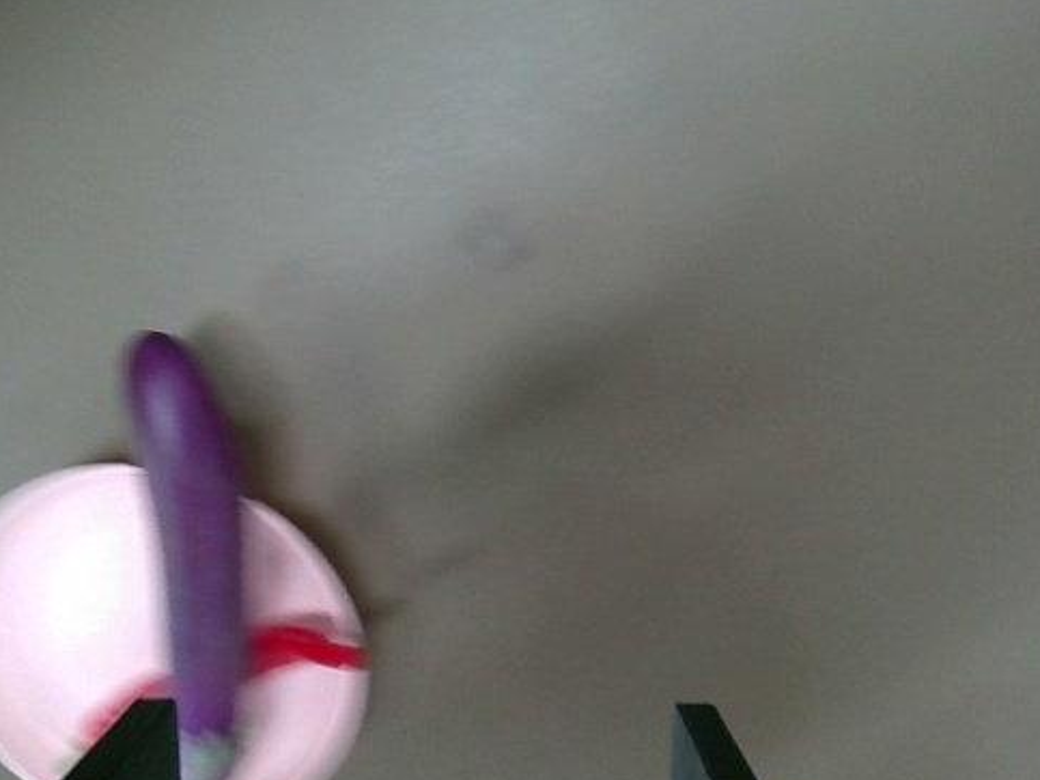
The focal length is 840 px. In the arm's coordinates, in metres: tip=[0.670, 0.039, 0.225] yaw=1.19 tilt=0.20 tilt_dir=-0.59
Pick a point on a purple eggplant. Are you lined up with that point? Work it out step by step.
Purple eggplant: at (188, 522)
Where the gripper would land: (480, 398)
Offset right in the picture ≈ -0.118 m
Offset up in the picture ≈ -0.034 m
Picture right, in the arm's axes = (cos(yaw), sin(yaw)) = (cos(1.19), sin(1.19)) = (0.372, 0.928)
Picture up, in the arm's axes = (-sin(yaw), cos(yaw)) = (-0.928, 0.372)
Move = offset right × picture right + offset up × picture up = -0.118 × (0.372, 0.928) + (-0.034) × (-0.928, 0.372) = (-0.012, -0.122) m
Goal = tip + move = (0.670, 0.039) + (-0.012, -0.122) = (0.658, -0.083) m
Length of the move = √((-0.012)² + (-0.122)²) = 0.123 m
Lined up (within 0.02 m)? 0.123 ≥ 0.02, so no
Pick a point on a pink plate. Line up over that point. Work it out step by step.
Pink plate: at (24, 608)
Where the gripper would land: (480, 398)
Offset right in the picture ≈ -0.227 m
Offset up in the picture ≈ -0.101 m
Picture right, in the arm's axes = (cos(yaw), sin(yaw)) = (cos(1.19), sin(1.19)) = (0.372, 0.928)
Picture up, in the arm's axes = (-sin(yaw), cos(yaw)) = (-0.928, 0.372)
Move = offset right × picture right + offset up × picture up = -0.227 × (0.372, 0.928) + (-0.101) × (-0.928, 0.372) = (0.009, -0.248) m
Goal = tip + move = (0.670, 0.039) + (0.009, -0.248) = (0.679, -0.209) m
Length of the move = √(0.009² + (-0.248)²) = 0.248 m
Lined up before the move (within 0.02 m)? 0.248 ≥ 0.02, so no
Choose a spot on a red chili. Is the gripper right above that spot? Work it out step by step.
Red chili: at (306, 647)
Where the gripper would land: (480, 398)
Offset right in the picture ≈ -0.084 m
Offset up in the picture ≈ -0.114 m
Picture right, in the arm's axes = (cos(yaw), sin(yaw)) = (cos(1.19), sin(1.19)) = (0.372, 0.928)
Picture up, in the arm's axes = (-sin(yaw), cos(yaw)) = (-0.928, 0.372)
Move = offset right × picture right + offset up × picture up = -0.084 × (0.372, 0.928) + (-0.114) × (-0.928, 0.372) = (0.075, -0.120) m
Goal = tip + move = (0.670, 0.039) + (0.075, -0.120) = (0.745, -0.081) m
Length of the move = √(0.075² + (-0.120)²) = 0.142 m
Lined up (within 0.02 m)? 0.142 ≥ 0.02, so no
